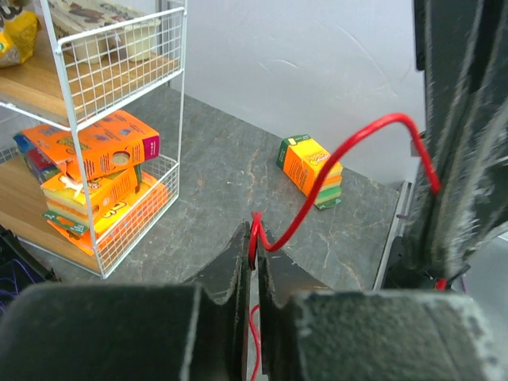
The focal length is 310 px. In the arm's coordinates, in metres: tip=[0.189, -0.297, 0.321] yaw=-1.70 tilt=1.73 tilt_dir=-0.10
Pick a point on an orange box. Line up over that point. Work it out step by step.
Orange box: pixel (117, 143)
Going straight down, the gripper lands: below the picture
Gap right in the picture: about -0.175 m
Gap up in the picture: about 0.273 m
Picture right, in the arm's axes = (cos(yaw), sin(yaw)) = (cos(-1.70), sin(-1.70)) = (-0.129, -0.992)
Picture up, in the arm's axes = (-sin(yaw), cos(yaw)) = (0.992, -0.129)
Move = gap right * picture right + gap up * picture up = -0.175 * (-0.129, -0.992) + 0.273 * (0.992, -0.129) = (0.293, 0.138) m
New position = tip + move = (0.189, -0.297) + (0.293, 0.138) = (0.482, -0.159) m
Length of the move = sqrt(0.293^2 + 0.138^2) = 0.324 m
Lined up before the move (within 0.02 m)? 0.324 >= 0.02, so no
